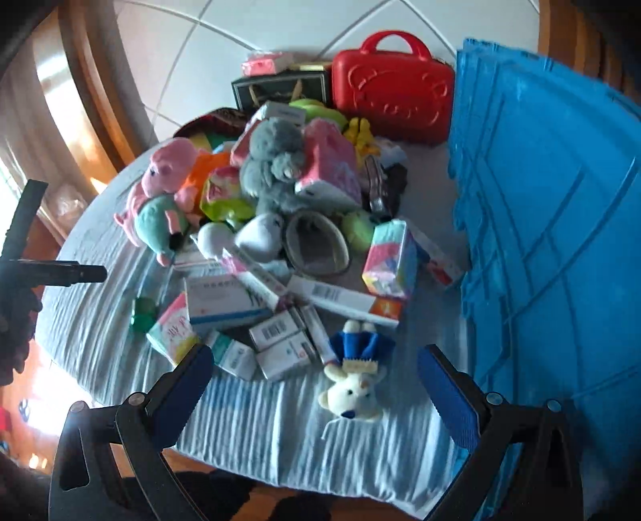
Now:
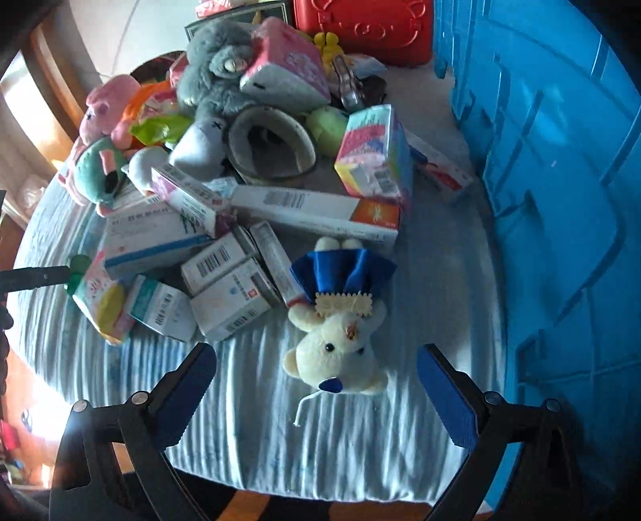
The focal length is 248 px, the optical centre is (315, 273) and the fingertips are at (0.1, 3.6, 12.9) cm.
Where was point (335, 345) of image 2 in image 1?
[353, 391]
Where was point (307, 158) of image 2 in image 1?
[342, 260]
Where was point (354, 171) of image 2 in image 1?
[374, 282]
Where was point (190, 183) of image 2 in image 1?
[257, 269]
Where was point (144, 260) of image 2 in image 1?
[222, 322]
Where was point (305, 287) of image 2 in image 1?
[336, 353]
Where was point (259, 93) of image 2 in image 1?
[308, 198]
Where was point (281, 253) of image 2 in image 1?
[321, 328]
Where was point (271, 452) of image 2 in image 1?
[302, 457]
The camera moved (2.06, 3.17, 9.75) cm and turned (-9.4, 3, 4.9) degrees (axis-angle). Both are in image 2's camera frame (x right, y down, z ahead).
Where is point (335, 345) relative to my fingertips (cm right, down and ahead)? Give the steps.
Same point in image 1: (353, 391)
Lens distortion: too large to triangulate
Depth by eye ≈ 13.3 cm
Right of the camera = (x - centre x) · depth / focal length = (335 - 315) · 13.3 / 248 = 1.1 cm
Down from the camera = (y - centre y) · depth / focal length = (345 - 273) · 13.3 / 248 = 3.9 cm
From the fingertips = (right, down, depth) - fingertips = (1.1, 3.9, 13.3) - (0.1, 3.6, 12.9) = (1.0, 0.3, 0.4) cm
Would closing now pinch that exact spot? yes
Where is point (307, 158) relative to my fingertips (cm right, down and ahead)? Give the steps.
Same point in image 1: (342, 260)
Lens distortion: too large to triangulate
Depth by eye ≈ 20.8 cm
Right of the camera ≈ -0.7 cm
Down from the camera ≈ -10.5 cm
From the fingertips = (right, down, depth) - fingertips = (-0.7, -10.5, 20.8) - (0.1, 3.6, 12.9) = (-0.8, -14.1, 7.9) cm
Would closing now pinch that exact spot? no
